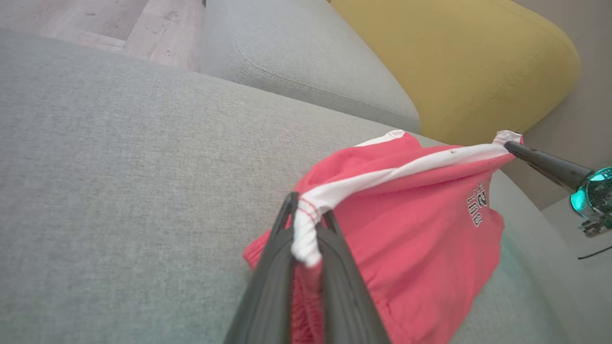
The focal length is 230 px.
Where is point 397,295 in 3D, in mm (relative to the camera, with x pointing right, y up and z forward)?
(61, -76, 154)

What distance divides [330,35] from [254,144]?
584 millimetres

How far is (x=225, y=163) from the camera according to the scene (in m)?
0.188

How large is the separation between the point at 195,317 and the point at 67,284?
0.061 metres

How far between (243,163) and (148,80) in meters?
0.133

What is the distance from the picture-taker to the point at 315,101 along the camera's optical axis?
487mm

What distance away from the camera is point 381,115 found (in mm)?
574

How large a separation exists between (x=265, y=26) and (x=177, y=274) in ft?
1.812

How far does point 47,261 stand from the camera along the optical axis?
0.346ft

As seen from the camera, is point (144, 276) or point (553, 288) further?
point (553, 288)

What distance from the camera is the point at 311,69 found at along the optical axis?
0.484 meters

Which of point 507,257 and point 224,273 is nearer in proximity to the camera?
point 224,273

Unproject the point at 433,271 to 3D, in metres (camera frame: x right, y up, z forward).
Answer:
(0.099, -0.070, 0.180)

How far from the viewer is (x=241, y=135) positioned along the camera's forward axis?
218mm

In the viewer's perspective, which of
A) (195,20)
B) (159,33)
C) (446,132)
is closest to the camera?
(446,132)

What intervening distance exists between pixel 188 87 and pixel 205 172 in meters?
0.122

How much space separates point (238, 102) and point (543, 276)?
0.464m

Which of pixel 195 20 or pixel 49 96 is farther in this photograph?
pixel 195 20

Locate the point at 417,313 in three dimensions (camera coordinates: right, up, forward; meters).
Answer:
(0.077, -0.091, 0.158)

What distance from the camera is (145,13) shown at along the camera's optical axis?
1010 mm

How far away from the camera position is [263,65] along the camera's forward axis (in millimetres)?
436

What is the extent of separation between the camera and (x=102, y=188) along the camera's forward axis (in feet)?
0.449

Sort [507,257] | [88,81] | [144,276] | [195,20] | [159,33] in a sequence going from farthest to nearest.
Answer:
[195,20] → [159,33] → [507,257] → [88,81] → [144,276]
